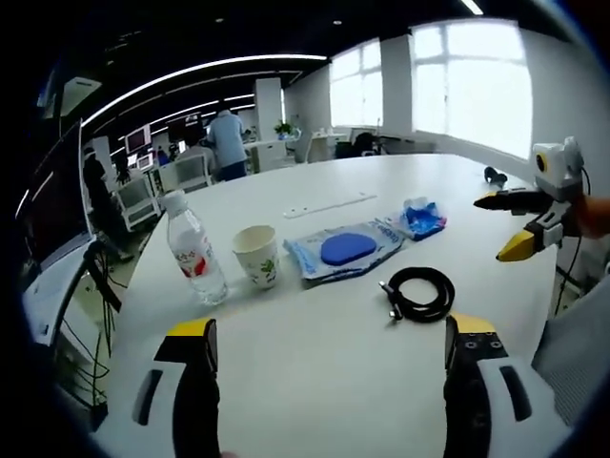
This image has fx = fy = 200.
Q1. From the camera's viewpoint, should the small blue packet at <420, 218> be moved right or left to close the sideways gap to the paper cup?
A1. Left.

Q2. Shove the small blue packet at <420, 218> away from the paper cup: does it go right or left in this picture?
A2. Right.

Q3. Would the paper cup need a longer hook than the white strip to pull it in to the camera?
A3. No.

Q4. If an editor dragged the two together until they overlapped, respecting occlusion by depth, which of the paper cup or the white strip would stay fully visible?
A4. The paper cup.

